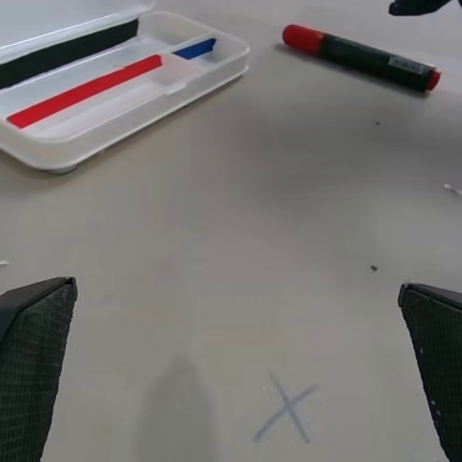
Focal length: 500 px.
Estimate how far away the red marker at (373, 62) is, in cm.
41.4
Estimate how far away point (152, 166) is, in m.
0.278
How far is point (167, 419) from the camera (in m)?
0.174
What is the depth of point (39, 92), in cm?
31.5
